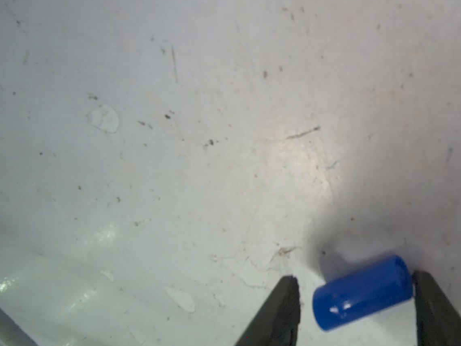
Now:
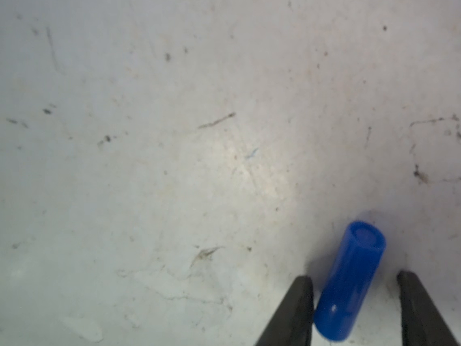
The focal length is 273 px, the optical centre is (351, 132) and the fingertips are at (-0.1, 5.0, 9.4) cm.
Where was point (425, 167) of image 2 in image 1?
out of view
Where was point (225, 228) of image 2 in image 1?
[303, 230]
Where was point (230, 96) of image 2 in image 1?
[316, 111]
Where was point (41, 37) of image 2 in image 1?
[167, 55]
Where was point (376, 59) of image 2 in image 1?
out of view
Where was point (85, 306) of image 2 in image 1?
[184, 281]
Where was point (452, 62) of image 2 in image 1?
out of view
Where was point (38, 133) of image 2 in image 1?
[159, 134]
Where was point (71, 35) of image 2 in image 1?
[189, 54]
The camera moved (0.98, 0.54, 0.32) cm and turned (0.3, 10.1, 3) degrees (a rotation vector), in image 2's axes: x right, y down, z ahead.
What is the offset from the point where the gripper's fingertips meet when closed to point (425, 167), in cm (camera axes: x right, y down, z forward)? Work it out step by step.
Same point in image 1: out of view, so can't triangulate
Depth by eye: about 8.6 cm
Right of the camera = (x - centre x) * depth / focal length = (425 - 351) * 8.6 / 273 = 2.3 cm
Down from the camera = (y - centre y) * depth / focal length = (167 - 132) * 8.6 / 273 = 1.1 cm
From the fingertips = (right, down, depth) - fingertips = (2.3, 1.1, 8.6) - (-0.1, 5.0, 9.4) = (2.4, -3.9, -0.8) cm
If I closed now, would that point be between the fingertips? no
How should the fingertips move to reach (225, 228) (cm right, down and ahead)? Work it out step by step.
Same point in image 1: (303, 230)
Lens distortion: small
With the camera's turn undone = (303, 230) rotated by (-0.3, -10.1, -3) degrees = (257, 240)
Disparity in x = 257 - 225 = 32 px
Pixels from centre = 257 - 351 = -94 px
Depth = (focal length * move right - pixels from centre * move ahead) / disparity = (273 * 0.98 - (-94) * 0.32) / 32 = (267.54 - (-30.08)) / 32 = 297.62 / 32 = 9.3 cm
Right of the camera: about -4.3 cm
Down from the camera: about 3.1 cm
From the fingertips = (right, down, depth) - fingertips = (-4.3, 3.1, 9.3) - (-0.1, 5.0, 9.4) = (-4.2, -1.9, -0.1) cm
If I closed now, would that point be between the fingertips? no
